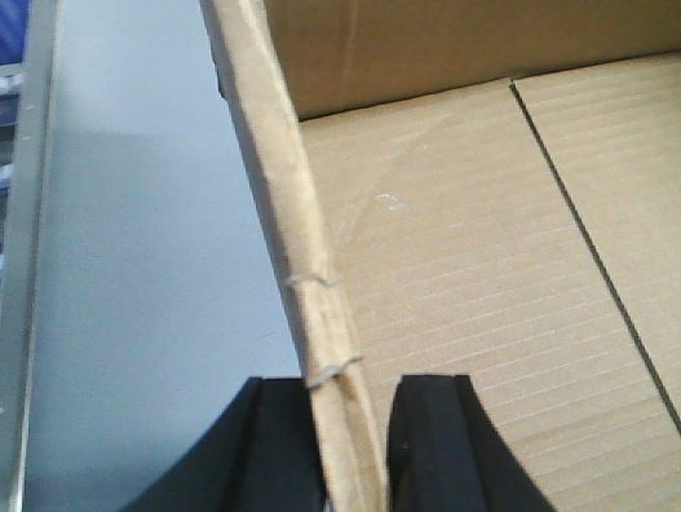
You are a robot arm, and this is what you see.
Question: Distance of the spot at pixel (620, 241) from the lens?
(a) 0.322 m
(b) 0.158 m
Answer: (a)

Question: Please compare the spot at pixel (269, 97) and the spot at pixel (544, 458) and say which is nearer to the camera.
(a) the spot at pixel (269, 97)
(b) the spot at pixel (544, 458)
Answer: (a)

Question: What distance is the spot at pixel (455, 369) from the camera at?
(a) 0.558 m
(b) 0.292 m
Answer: (b)

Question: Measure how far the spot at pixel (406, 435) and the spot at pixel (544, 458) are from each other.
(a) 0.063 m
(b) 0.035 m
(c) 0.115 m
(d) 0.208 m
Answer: (d)

